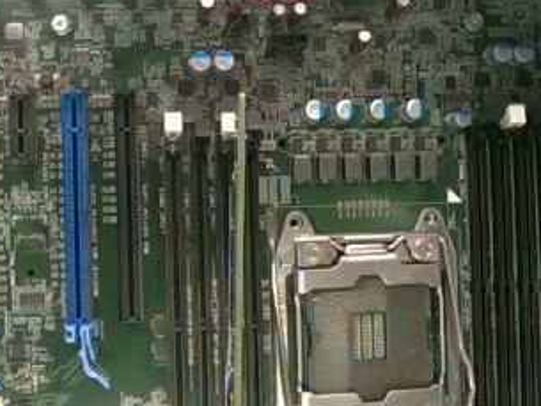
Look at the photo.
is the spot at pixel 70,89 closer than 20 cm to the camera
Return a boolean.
false
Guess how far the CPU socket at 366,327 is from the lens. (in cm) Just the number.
28.9
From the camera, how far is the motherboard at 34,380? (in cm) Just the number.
27.0
